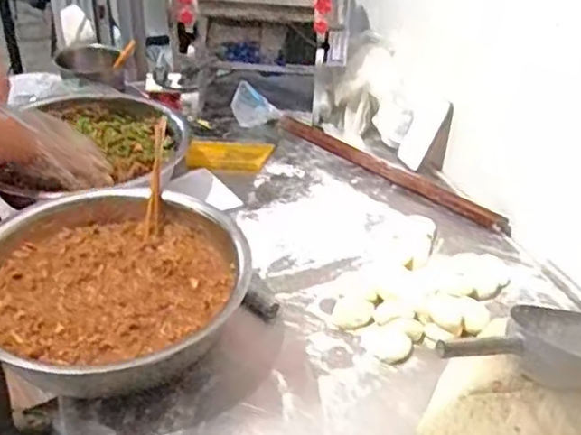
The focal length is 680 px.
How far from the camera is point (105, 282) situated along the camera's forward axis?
1.001 metres

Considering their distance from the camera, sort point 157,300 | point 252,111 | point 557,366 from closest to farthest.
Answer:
point 557,366 < point 157,300 < point 252,111

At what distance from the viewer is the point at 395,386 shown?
0.948 meters

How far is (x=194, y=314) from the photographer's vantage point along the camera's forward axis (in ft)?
3.173

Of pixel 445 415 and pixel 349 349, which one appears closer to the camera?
pixel 445 415

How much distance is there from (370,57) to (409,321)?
0.741m

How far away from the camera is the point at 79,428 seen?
35.72 inches

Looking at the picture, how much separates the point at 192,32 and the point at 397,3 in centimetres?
48.7

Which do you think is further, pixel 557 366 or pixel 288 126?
pixel 288 126

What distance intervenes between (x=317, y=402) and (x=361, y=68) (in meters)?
0.848

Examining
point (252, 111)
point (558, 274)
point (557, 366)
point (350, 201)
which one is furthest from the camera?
point (252, 111)

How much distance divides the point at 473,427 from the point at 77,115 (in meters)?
0.958

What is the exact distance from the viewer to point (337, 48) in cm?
143.6

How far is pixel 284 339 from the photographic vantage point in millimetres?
1055

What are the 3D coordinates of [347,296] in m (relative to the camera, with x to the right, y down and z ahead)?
(0.091, 0.127, 1.091)

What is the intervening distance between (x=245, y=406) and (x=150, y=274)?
0.242 meters

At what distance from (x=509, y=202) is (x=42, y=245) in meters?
0.842

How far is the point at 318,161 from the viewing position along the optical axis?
1.453 m

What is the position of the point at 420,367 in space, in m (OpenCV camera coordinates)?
(0.187, 0.216, 0.972)

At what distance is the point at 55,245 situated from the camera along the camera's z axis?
106.5 cm

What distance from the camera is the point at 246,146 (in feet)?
4.844

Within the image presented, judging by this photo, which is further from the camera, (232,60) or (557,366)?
(232,60)

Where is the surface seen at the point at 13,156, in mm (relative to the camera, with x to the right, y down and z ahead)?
(-458, -101, 1151)
